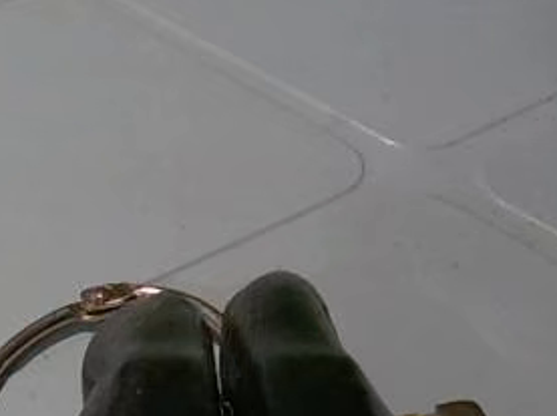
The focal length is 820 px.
[request] What is the depth value of the surface at x=179, y=382, in millimetres?
[reply] 71 millimeters.
[request] Estimate the camera's range to the surface at x=493, y=199. Answer in millimetres.
[reply] 141 millimeters.
[request] How far back from the lens is the surface at x=204, y=256, in millimetres?
[reply] 133 millimeters.
[request] Which one is closer up, the surface at x=549, y=246 or the surface at x=190, y=368?
[reply] The surface at x=190, y=368.
[request] At what distance from the camera does the surface at x=451, y=284 appear, in millimetres?
[reply] 128 millimeters.
[request] What's the distance to the surface at x=218, y=264 from the camera position, in millimetres?
[reply] 132 millimeters.
[request] The surface at x=190, y=368 and the surface at x=493, y=199: distance, in millimetres?
[reply] 81 millimeters.
